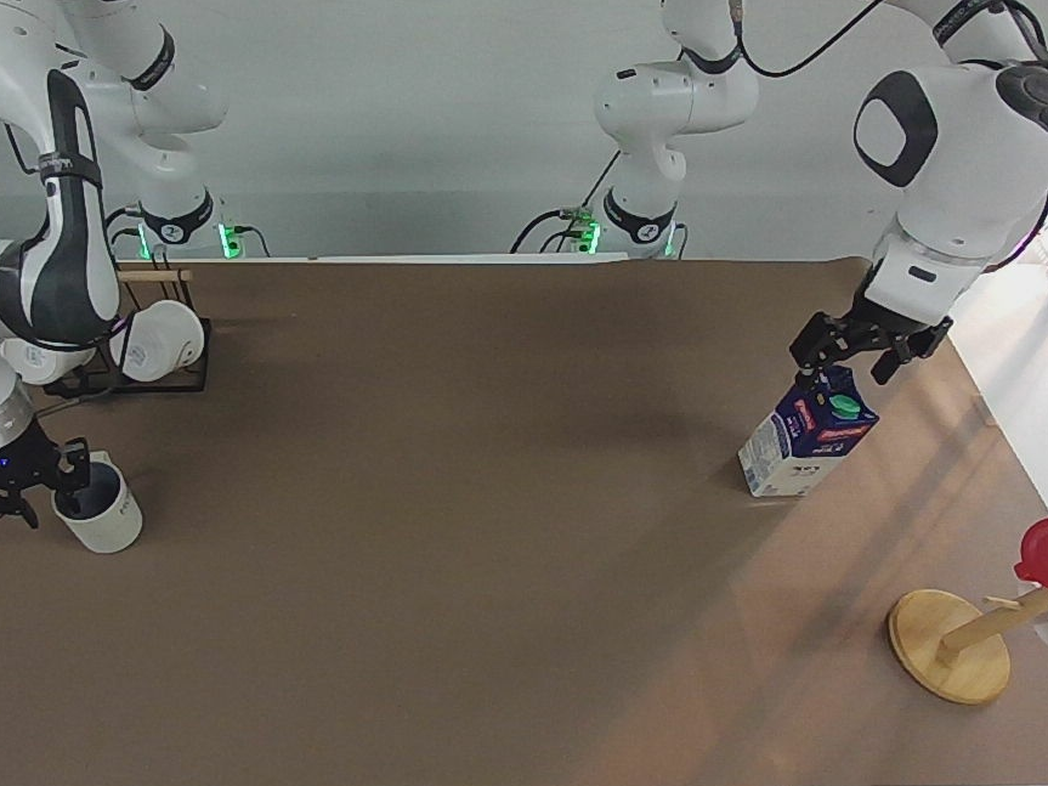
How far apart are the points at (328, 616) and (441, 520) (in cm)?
18.9
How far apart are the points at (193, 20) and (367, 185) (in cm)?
53.6
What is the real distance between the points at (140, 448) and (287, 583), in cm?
29.3
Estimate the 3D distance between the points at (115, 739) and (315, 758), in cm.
21.7
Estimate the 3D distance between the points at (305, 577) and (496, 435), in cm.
32.8
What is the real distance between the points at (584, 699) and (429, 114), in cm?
134.8
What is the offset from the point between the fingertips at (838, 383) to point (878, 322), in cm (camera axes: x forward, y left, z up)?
-11.1, 2.4, 5.5
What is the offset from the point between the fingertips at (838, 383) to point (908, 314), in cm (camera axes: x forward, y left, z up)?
-18.3, 4.3, 5.5
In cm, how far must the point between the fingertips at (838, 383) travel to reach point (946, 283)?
20.7
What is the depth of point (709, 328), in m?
1.168
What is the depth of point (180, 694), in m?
0.838
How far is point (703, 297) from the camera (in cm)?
120.7
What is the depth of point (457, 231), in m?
2.019
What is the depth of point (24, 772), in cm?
78.8
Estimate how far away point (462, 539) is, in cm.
95.5
